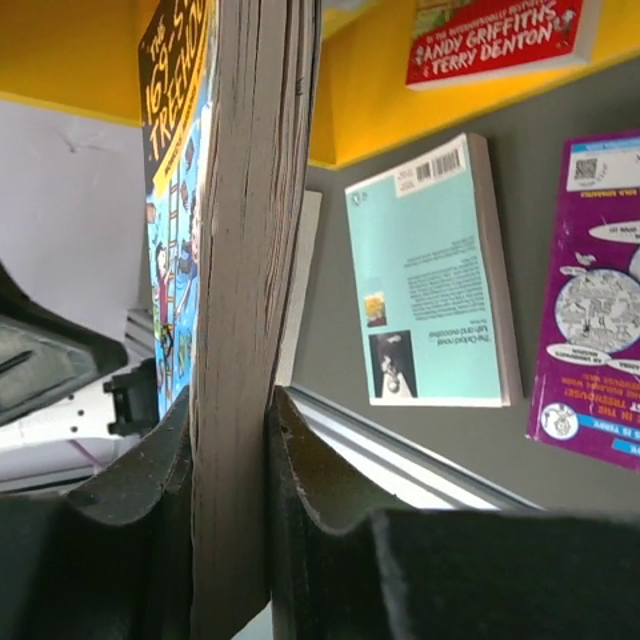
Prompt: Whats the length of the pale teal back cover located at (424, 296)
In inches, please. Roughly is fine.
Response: roughly 8in

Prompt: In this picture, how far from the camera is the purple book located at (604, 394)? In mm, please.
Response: roughly 313mm

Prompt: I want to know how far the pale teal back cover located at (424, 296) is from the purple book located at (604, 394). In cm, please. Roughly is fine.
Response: roughly 14cm

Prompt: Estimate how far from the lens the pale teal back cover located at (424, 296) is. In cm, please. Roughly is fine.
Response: roughly 41cm

